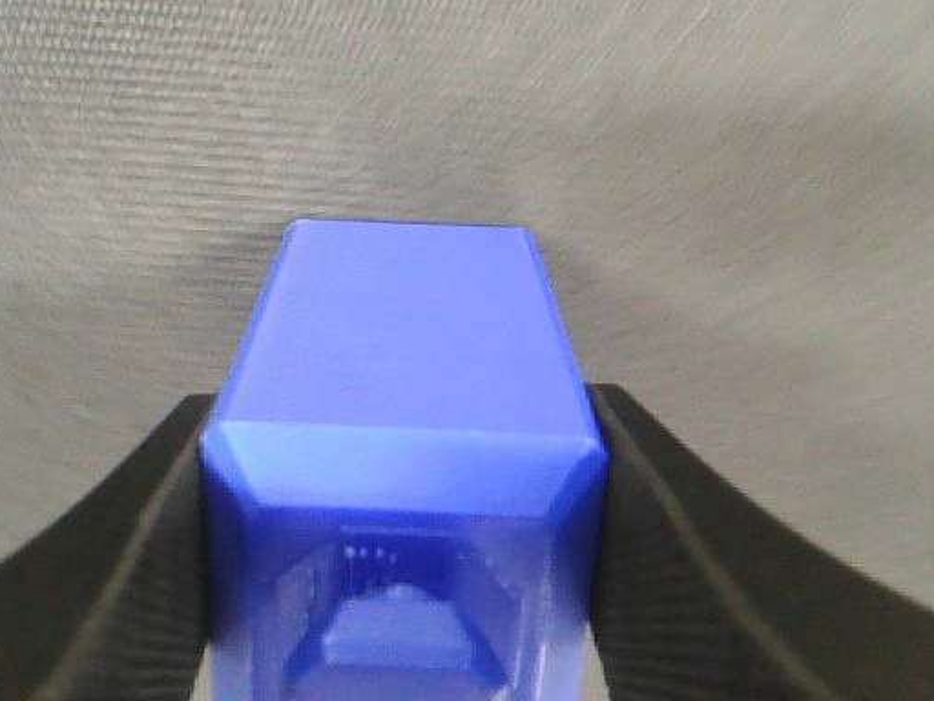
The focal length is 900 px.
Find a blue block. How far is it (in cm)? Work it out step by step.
Position in the image: (407, 459)
Edge pixels: (203, 460), (606, 460)
Size in the image = 606 − 203 = 403 px
Real size ≈ 4.5 cm
Depth = focal length × real size ÷ size in the image = 900 × 4.5 ÷ 403 = 10.0 cm
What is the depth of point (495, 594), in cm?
10.1
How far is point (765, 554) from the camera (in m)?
0.080
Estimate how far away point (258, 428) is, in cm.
10.0
